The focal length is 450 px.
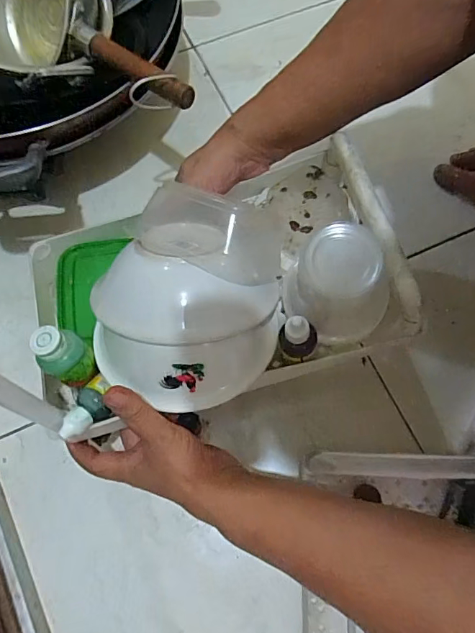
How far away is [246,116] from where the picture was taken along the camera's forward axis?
15.03 inches

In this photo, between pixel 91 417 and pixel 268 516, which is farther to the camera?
pixel 91 417

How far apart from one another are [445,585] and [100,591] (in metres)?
0.31

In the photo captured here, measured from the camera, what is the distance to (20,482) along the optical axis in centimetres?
45.0

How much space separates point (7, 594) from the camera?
38.7cm

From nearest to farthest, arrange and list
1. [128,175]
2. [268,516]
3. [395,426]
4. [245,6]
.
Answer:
[268,516], [395,426], [128,175], [245,6]

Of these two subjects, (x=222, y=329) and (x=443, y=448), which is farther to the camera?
(x=443, y=448)

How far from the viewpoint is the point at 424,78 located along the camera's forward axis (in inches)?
14.04

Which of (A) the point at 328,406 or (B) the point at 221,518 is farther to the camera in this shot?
(A) the point at 328,406

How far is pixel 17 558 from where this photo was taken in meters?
0.41

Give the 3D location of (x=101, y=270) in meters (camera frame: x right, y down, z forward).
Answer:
(-0.133, -0.044, 0.439)

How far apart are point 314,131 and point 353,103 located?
0.126 feet

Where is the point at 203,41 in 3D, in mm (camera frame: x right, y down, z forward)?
(-48, -383, 627)

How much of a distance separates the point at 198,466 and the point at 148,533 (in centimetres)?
15.8

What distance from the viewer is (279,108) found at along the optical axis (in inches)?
14.58

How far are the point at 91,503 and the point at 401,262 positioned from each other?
360 mm

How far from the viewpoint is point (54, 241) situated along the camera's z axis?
17.03 inches

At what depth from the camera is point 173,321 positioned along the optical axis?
306 millimetres

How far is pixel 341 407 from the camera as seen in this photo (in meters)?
0.48

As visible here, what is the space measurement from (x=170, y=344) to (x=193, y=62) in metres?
0.48

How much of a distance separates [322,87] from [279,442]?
324 mm

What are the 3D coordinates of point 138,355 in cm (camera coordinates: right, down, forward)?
(-7.1, 2.8, 32.3)

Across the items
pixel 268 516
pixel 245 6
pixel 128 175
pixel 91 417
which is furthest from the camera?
pixel 245 6
